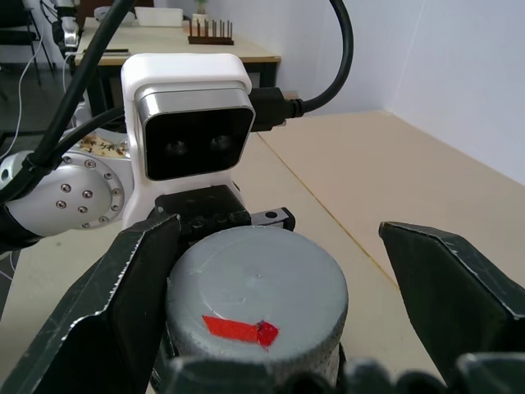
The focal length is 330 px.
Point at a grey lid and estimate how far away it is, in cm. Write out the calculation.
Pixel: (253, 304)
Edge pixels: (168, 283), (346, 316)
Size in the image = sqrt((346 - 168)^2 + (316 - 283)^2) = 181 px
Physical size: about 4.6 cm
Depth = focal length * physical size / size in the image = 330 * 4.6 / 181 = 8.4 cm
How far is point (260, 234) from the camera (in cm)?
10.4
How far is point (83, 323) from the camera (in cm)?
5.5
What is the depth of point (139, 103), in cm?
11.0
